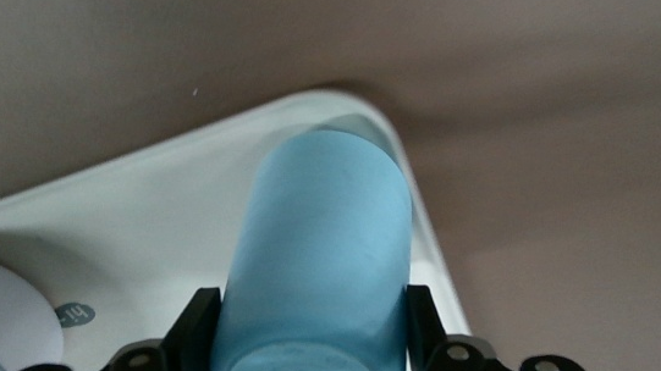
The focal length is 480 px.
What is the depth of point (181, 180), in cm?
21.8
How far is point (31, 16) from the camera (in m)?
0.191
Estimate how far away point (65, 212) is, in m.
0.228
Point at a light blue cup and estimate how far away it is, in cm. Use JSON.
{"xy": [310, 337], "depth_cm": 11.5}
